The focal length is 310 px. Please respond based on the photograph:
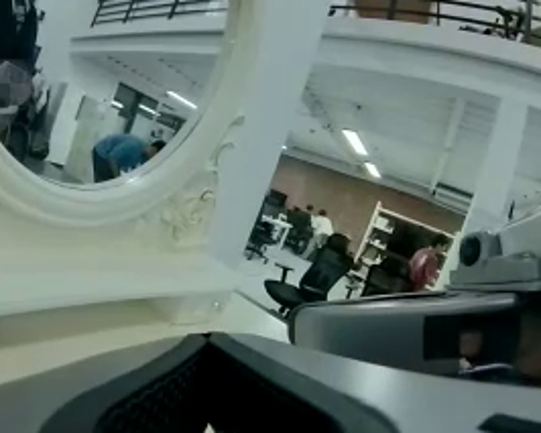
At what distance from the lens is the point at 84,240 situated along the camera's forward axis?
0.41m

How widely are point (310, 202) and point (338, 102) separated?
5.538 feet

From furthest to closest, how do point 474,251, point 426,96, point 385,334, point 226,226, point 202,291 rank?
point 426,96
point 226,226
point 202,291
point 474,251
point 385,334

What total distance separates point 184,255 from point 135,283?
0.22 metres

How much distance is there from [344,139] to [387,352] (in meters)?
5.02

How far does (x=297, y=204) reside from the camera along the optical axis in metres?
5.21

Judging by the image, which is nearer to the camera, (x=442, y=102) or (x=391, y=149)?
(x=442, y=102)

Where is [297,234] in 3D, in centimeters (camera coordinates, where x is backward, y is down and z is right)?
(-499.7, 29.3, 44.2)

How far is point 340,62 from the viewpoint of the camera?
285.7 centimetres

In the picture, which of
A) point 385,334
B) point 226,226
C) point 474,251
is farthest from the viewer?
point 226,226

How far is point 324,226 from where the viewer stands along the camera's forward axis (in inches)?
196.99

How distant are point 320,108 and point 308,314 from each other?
4.78 meters

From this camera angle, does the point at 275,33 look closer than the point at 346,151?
Yes

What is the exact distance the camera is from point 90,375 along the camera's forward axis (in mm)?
66

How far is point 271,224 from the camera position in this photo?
16.377 feet

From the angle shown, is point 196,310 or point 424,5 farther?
point 424,5

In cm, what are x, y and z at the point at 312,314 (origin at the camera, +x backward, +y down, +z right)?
(-14.3, 4.5, 2.0)

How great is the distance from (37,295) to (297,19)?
844 millimetres

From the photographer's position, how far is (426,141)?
419.0 cm

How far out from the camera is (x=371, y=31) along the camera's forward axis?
8.436ft

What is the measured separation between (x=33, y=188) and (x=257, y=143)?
1.833 feet

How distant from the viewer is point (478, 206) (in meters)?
2.28

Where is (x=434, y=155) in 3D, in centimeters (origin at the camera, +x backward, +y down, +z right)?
(-445.0, -86.0, 245.8)
